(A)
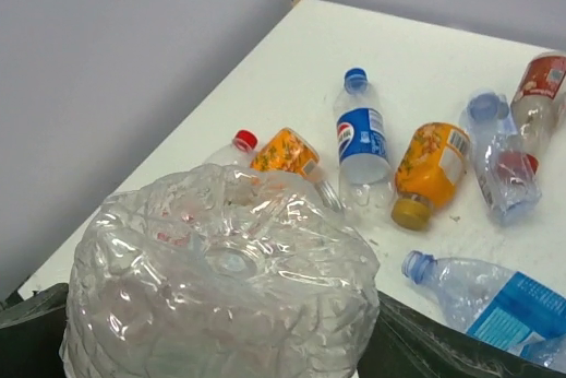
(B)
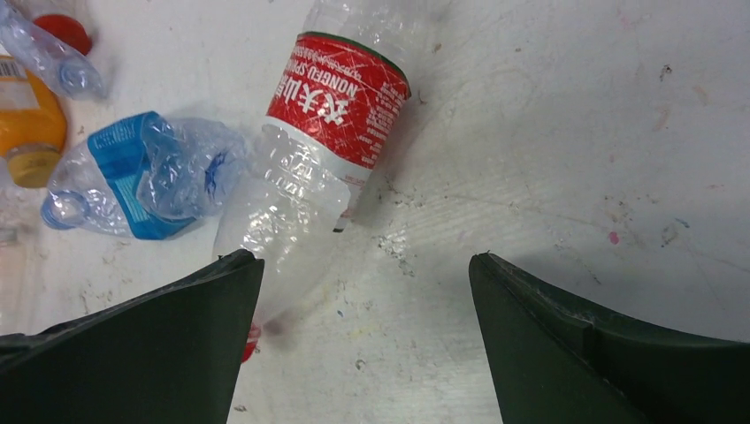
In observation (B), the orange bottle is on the left.
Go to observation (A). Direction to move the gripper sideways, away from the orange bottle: left.
